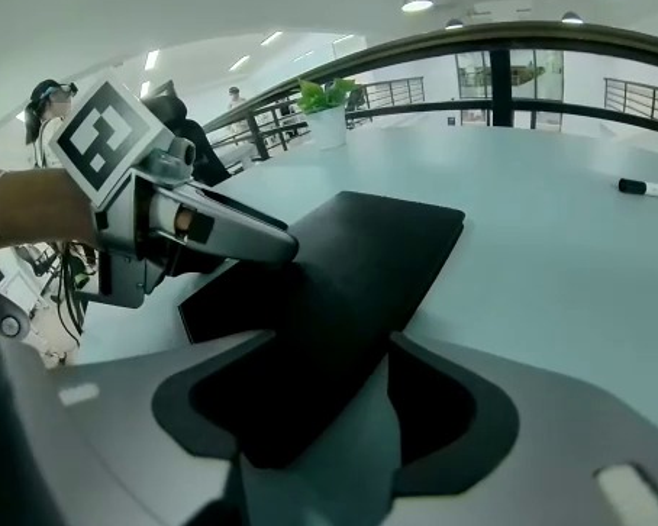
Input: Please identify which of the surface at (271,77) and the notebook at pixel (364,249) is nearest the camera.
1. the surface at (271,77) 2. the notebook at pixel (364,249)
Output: 2. the notebook at pixel (364,249)
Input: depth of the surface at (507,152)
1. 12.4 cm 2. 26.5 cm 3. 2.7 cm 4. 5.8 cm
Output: 2. 26.5 cm
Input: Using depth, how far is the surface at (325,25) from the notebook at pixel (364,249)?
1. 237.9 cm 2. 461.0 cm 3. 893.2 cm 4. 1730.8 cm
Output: 2. 461.0 cm
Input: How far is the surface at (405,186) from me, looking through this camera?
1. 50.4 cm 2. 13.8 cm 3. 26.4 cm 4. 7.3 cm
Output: 3. 26.4 cm
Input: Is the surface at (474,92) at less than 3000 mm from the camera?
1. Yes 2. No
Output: 2. No
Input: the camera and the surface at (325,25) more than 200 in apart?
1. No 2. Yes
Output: 1. No
